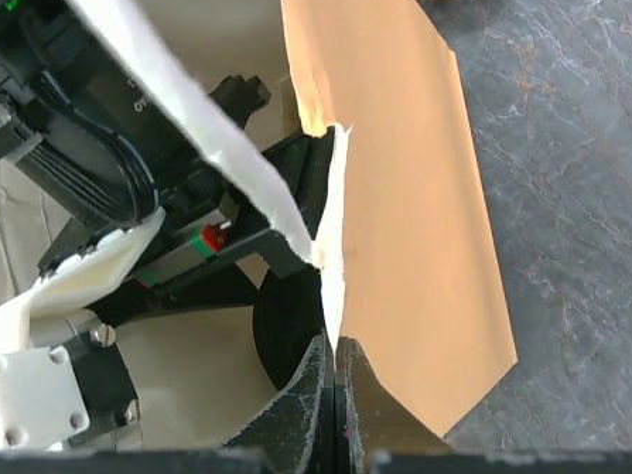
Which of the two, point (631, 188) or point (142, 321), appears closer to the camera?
point (142, 321)

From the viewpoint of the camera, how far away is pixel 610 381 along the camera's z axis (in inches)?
14.38

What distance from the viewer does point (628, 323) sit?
36.9cm

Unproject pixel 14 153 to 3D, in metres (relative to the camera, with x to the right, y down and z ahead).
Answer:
(-0.087, -0.024, 0.166)

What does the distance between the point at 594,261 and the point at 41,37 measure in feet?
1.175

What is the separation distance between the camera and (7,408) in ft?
0.391

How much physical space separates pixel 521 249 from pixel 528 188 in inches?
1.76

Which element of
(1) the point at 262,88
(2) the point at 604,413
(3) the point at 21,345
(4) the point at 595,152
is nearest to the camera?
(3) the point at 21,345

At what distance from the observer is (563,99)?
1.317 ft

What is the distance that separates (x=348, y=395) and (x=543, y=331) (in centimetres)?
31.9

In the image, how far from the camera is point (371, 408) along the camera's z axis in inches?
3.69

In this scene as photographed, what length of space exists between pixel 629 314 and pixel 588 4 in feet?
0.754

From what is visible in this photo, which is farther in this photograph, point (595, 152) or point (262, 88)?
point (595, 152)

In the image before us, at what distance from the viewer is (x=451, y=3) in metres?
0.428

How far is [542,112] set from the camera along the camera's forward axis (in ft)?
1.321

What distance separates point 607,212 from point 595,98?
85 mm

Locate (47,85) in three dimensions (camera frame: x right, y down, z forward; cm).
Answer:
(-7.4, -4.2, 15.9)

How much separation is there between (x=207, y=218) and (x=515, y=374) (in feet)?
0.970

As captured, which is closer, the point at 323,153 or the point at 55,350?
the point at 55,350

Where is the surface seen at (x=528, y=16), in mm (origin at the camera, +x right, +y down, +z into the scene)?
(159, -165, 416)

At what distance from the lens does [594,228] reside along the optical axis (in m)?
0.383

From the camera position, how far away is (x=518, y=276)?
0.387 meters

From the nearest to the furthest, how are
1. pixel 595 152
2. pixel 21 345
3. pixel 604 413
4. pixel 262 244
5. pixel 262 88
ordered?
1. pixel 21 345
2. pixel 262 244
3. pixel 262 88
4. pixel 604 413
5. pixel 595 152
